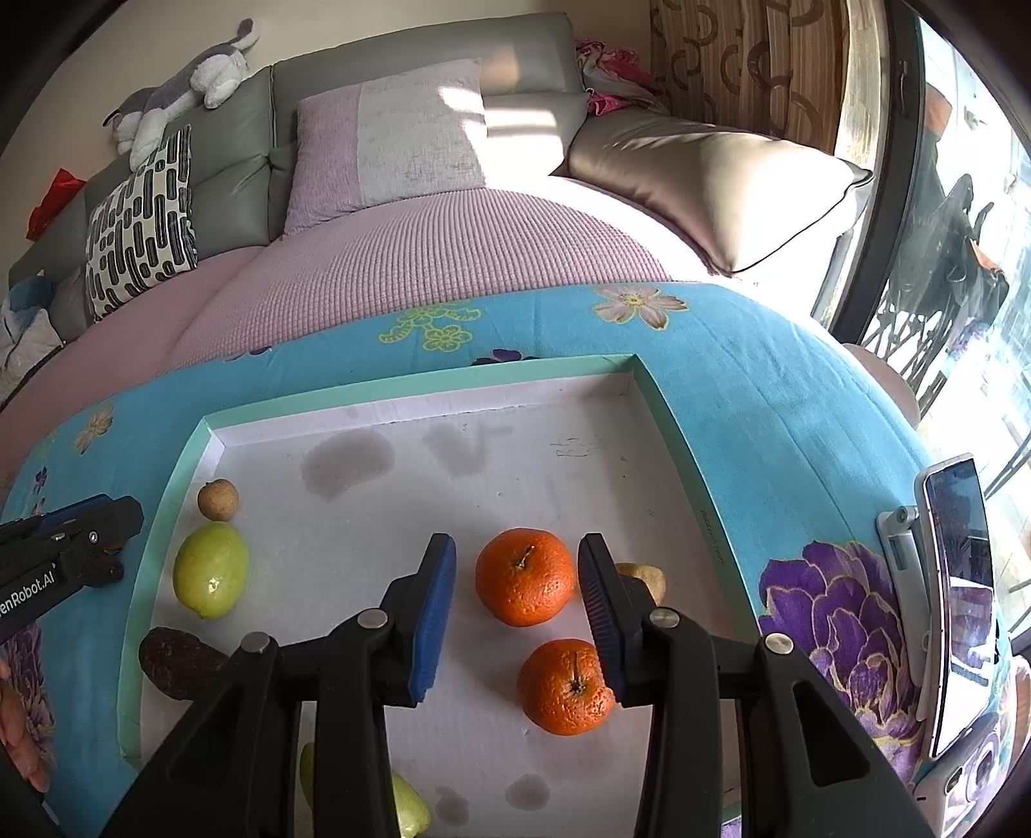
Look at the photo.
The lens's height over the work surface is 16.2 centimeters.
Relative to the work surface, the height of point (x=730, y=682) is 7.9 centimeters.
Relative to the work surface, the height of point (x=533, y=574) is 2.8 centimeters.
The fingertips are 4.1 centimeters off the work surface.
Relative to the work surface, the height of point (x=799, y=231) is 5.8 centimeters.
